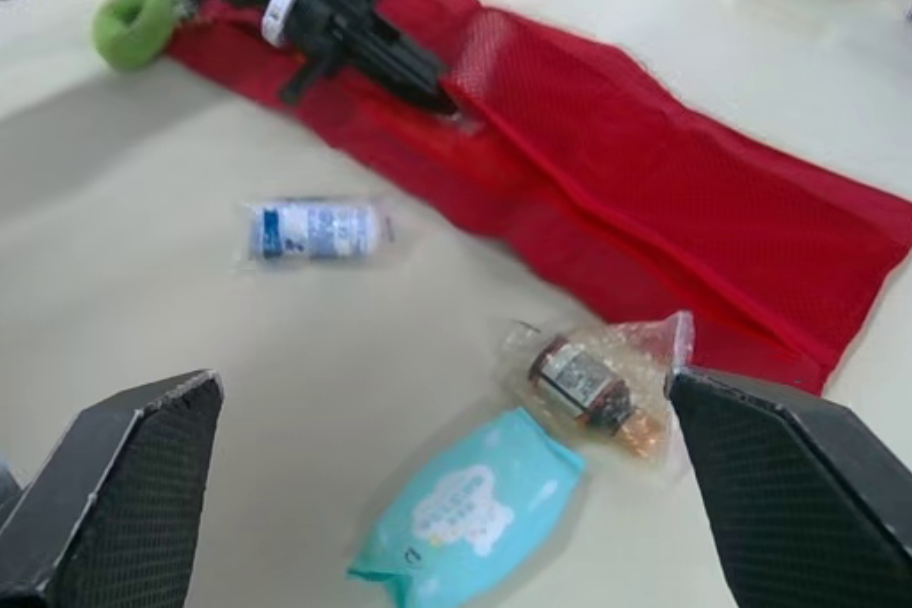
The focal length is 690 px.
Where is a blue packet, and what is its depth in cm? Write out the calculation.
Position in the image: (469, 518)
Edge pixels: (391, 596), (549, 438)
Size in pixels = √((549 − 391)² + (596 − 438)²) = 223 px
Physical size ≈ 8.9 cm
Distance = focal length × physical size ÷ size in pixels = 690 × 8.9 ÷ 223 = 27.5 cm
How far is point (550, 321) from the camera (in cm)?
34.0
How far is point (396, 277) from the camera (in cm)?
35.5
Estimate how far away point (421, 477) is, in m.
0.276
